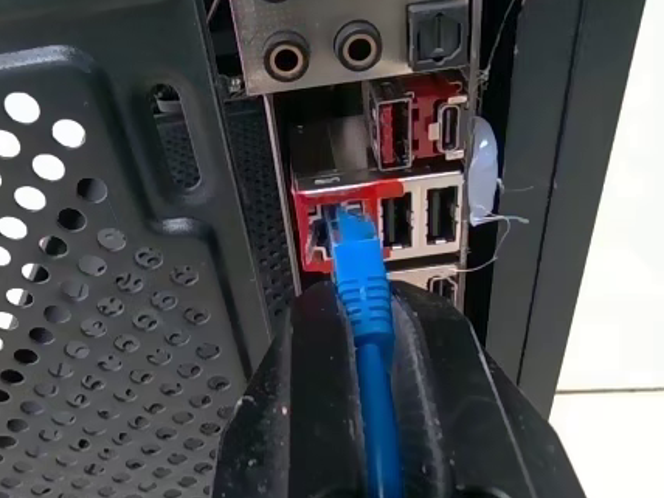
(1) Say the depth of pixel (401, 168).
Solution: 4.6 in
(2) Not the pixel distance, the real one: how far is pixel (383, 45) from the black computer tower located at (10, 230)?
Solution: 2.8 in
(3) How far is the black computer tower located at (10, 230) from me, looking through this camera?
Solution: 4.1 in
(4) please estimate depth for pixel (307, 273)
Solution: 5.0 in
